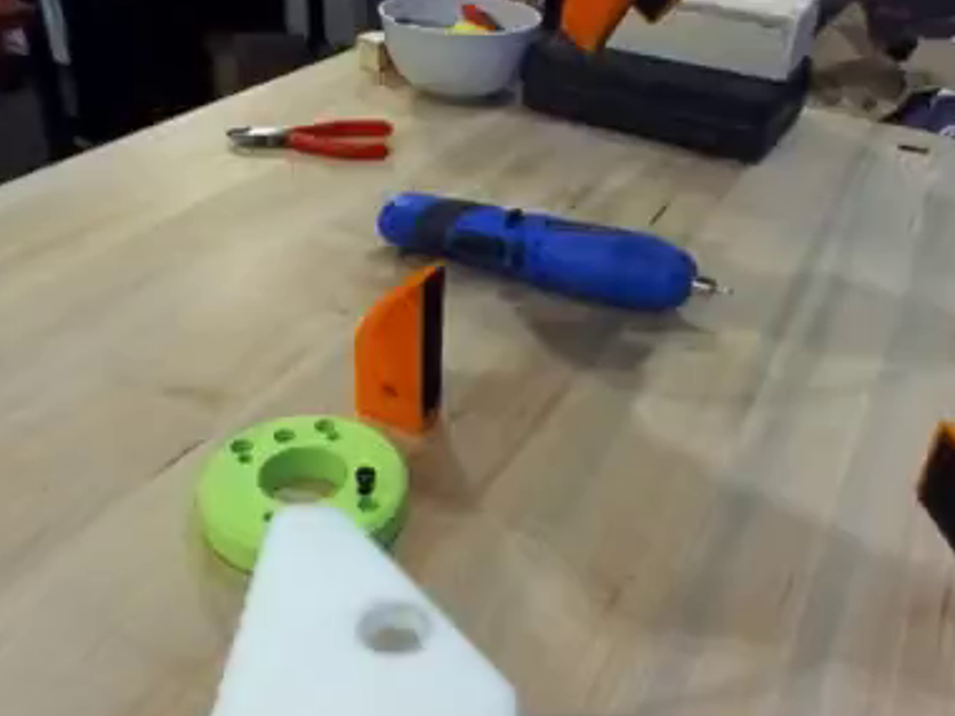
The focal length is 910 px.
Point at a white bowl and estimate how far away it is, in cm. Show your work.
Position in the image: (451, 33)
Edge pixels: (385, 45), (529, 45)
Size in pixels = 529 - 385 = 144 px
Real size ~ 12.9 cm
Depth = focal length * real size / size in pixels = 910 * 12.9 / 144 = 81.5 cm
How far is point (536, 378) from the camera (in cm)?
50.1
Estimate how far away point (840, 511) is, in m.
0.430
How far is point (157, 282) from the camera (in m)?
0.557
